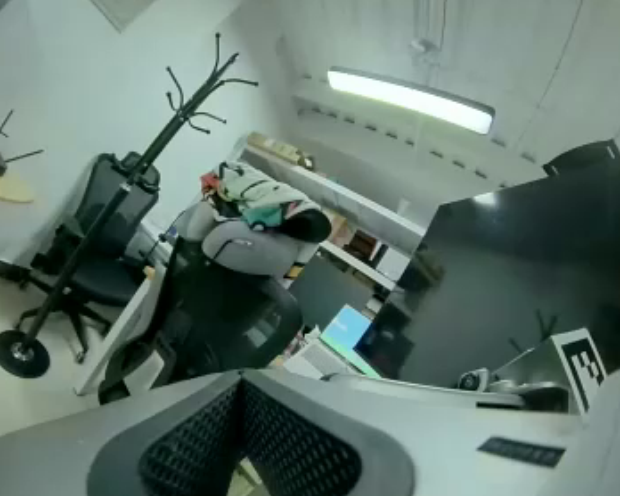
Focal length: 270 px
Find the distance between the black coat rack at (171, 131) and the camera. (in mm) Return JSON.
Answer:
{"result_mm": 955}
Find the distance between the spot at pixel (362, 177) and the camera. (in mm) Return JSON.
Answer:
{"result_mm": 3154}
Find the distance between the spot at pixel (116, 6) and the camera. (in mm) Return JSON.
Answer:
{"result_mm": 828}
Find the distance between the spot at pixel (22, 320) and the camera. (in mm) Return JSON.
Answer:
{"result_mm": 862}
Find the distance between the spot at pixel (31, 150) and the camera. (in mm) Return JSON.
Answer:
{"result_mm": 853}
